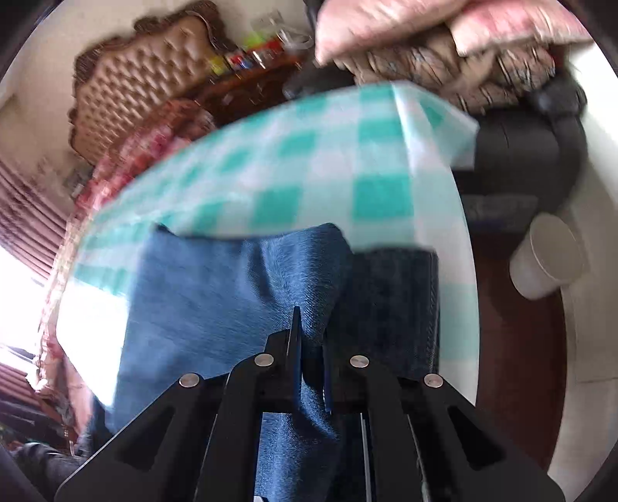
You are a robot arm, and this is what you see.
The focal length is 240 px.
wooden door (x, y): no wooden door visible
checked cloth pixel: (309, 170)
